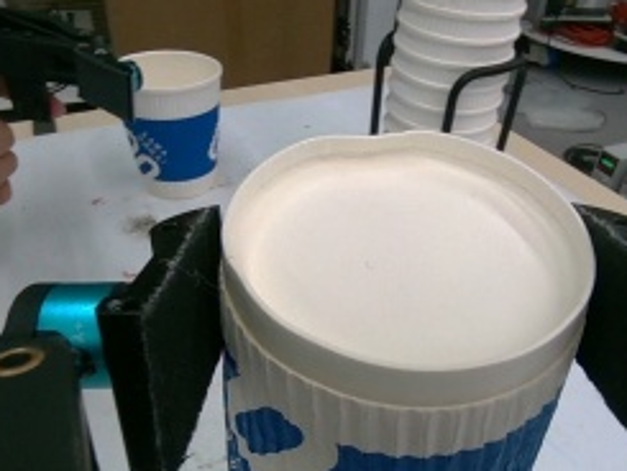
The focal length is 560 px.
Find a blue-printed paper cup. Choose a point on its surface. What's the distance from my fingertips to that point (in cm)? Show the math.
Where the fingertips would meet: at (392, 308), depth ≈ 11.2 cm
Blue-printed paper cup: at (172, 129), depth ≈ 38.6 cm
Ahead = object depth − fingertip depth = 38.6 − 11.2 = 27.4 cm
Right of the fingertips ≈ -13.1 cm
Down from the fingertips ≈ -10.8 cm
Straight-line distance = √(ahead² + right² + down²) = √(27.4² + (-13.1)² + (-10.8)²) = 32.2 cm
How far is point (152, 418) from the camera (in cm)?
7.6
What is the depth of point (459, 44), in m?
0.324
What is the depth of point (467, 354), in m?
0.078
